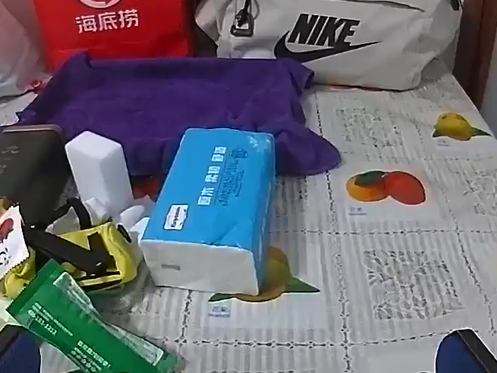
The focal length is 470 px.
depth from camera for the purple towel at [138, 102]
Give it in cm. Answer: 61.4 cm
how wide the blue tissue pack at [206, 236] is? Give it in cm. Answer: 9.1 cm
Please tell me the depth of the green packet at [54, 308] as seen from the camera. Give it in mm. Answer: 315 mm
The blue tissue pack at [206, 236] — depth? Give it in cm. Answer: 34.7 cm
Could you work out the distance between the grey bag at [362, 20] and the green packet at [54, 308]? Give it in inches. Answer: 20.1 in
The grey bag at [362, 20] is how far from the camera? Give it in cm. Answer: 58.1 cm
